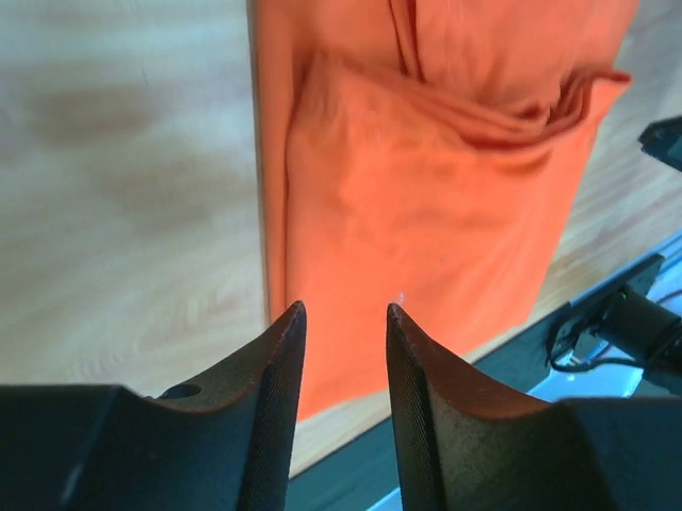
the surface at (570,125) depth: 21.5 centimeters.
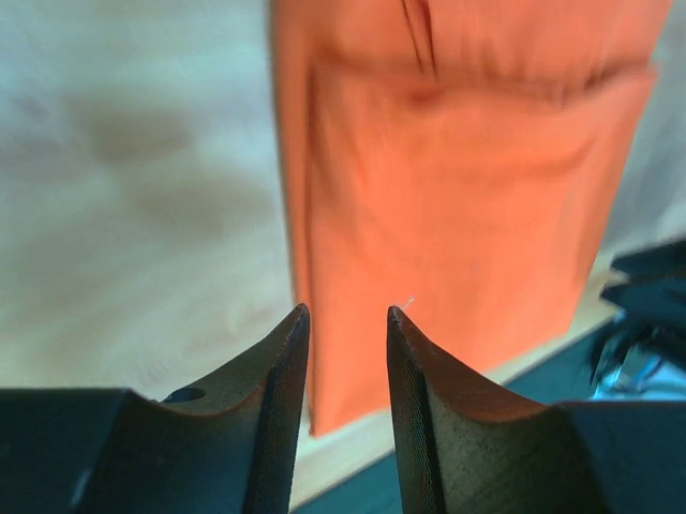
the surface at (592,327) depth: 38.7 centimeters.
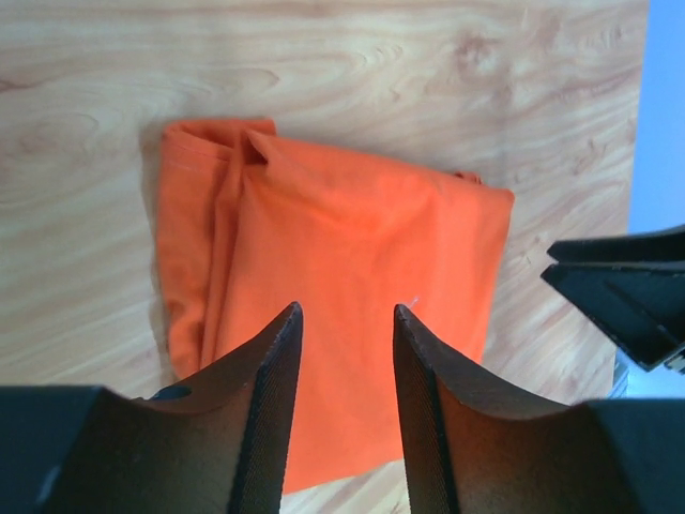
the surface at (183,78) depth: 18.3 centimeters.
